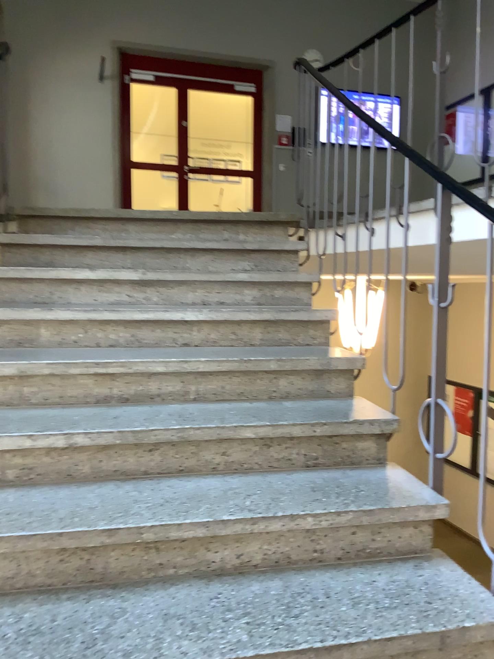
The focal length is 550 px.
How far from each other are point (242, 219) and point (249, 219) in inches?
1.8

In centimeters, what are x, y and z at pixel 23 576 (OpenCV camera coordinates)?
(-56, 64, 139)

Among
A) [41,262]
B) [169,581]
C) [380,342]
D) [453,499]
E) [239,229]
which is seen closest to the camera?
[169,581]

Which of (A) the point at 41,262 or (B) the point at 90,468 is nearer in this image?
(B) the point at 90,468

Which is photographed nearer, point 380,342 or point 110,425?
point 110,425

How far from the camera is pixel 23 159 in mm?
3477

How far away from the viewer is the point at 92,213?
3.20 m

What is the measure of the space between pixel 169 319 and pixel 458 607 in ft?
4.83

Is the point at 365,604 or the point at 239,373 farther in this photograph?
the point at 239,373

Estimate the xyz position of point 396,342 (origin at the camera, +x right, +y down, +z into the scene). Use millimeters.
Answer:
(513, 69, 1873)

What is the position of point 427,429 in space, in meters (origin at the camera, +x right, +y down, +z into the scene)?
(0.56, 0.34, 1.71)

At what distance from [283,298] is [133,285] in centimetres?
69

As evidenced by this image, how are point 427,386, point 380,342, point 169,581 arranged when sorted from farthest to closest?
point 380,342
point 427,386
point 169,581

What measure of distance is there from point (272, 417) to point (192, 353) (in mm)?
431

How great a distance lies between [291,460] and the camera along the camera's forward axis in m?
1.80

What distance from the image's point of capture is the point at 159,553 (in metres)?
1.45

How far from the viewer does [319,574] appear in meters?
1.45

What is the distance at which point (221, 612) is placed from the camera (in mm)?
1271

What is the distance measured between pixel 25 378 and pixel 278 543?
1038 mm

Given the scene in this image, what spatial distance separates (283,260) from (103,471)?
5.02 ft

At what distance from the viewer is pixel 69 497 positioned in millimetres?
1516

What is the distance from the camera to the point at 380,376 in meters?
1.99

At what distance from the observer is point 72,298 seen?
2.42 meters
